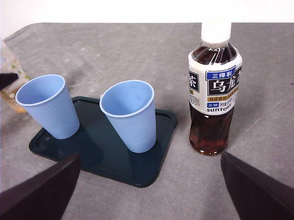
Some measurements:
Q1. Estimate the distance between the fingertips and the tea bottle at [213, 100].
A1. 15.7 cm

